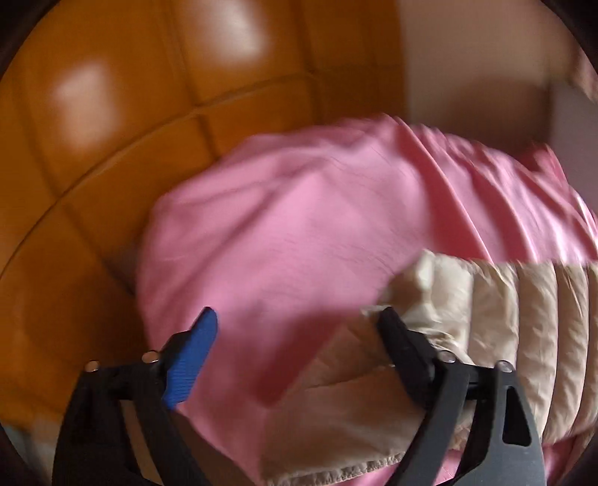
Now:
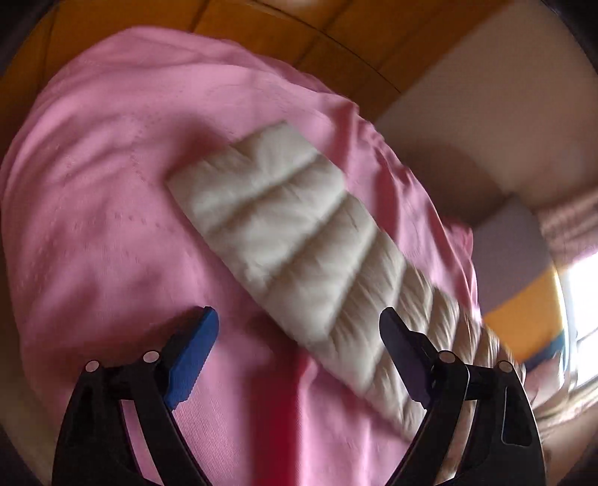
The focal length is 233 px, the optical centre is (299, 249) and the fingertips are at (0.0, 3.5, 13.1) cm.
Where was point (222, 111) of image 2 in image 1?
[337, 236]
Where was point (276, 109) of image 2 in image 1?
[370, 194]
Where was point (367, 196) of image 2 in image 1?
[482, 214]
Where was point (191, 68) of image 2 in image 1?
[276, 210]
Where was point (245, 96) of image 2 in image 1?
[338, 201]
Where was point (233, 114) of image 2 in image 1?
[349, 232]
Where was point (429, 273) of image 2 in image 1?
[556, 244]
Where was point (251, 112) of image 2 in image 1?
[359, 217]
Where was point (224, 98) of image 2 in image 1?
[327, 219]
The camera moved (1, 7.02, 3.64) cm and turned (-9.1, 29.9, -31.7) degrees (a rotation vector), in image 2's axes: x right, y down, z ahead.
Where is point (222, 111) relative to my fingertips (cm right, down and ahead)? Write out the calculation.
Same point in image 1: (337, 236)
Lens distortion: too large to triangulate
Depth by eye ≈ 18.1 cm
Right of the camera ≈ -7.3 cm
Down from the camera ≈ -12.9 cm
From the fingertips = (right, down, depth) - fingertips = (-7.3, -12.9, 18.1) - (0.0, 3.5, 13.1) = (-7.3, -16.4, 5.0) cm
Between the fingers? no
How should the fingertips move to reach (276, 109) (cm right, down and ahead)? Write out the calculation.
Same point in image 1: (370, 194)
Lens distortion: too large to triangulate
Depth by eye ≈ 23.1 cm
Right of the camera ≈ -2.7 cm
Down from the camera ≈ -16.1 cm
From the fingertips = (right, down, depth) - fingertips = (-2.7, -16.1, 23.1) - (0.0, 3.5, 13.1) = (-2.7, -19.6, 10.0) cm
Between the fingers? no
